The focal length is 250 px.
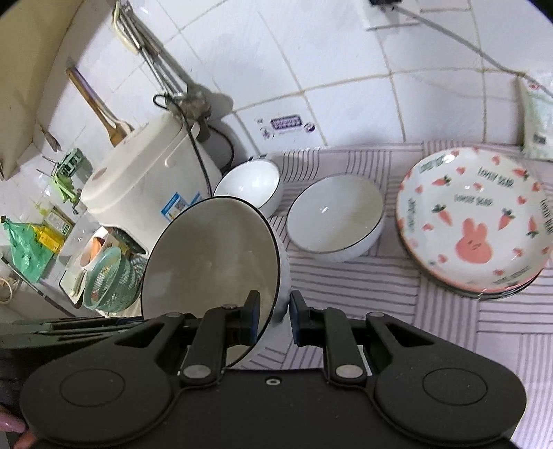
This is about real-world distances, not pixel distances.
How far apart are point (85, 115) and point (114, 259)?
521 millimetres

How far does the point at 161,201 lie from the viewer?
0.391 metres

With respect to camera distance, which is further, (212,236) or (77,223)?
(77,223)

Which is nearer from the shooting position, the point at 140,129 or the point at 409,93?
the point at 409,93

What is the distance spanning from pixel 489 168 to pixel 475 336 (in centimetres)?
20.3

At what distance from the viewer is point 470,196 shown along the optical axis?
237 mm

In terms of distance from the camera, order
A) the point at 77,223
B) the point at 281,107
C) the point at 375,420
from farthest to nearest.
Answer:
the point at 77,223 > the point at 281,107 > the point at 375,420

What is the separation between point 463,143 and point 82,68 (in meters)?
0.867

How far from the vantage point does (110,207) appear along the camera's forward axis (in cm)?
34.7

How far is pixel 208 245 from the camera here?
176 mm

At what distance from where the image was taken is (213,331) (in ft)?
0.258

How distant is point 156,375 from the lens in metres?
0.052

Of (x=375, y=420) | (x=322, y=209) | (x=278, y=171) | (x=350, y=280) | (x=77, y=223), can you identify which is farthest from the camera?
(x=77, y=223)

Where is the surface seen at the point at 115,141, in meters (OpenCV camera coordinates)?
(-0.445, -0.278, 0.594)

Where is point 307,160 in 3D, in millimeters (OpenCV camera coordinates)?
(60, -141, 445)

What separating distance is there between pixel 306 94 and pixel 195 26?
9.03 inches

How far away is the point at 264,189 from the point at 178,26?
13.42 inches

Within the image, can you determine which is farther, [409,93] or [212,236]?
[409,93]

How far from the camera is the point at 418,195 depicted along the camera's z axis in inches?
10.45

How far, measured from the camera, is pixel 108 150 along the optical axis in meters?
0.722

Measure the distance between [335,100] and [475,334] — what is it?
37.9 centimetres

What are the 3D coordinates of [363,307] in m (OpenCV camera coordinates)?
(0.096, 0.073, 0.257)

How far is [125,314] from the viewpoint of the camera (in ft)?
1.483
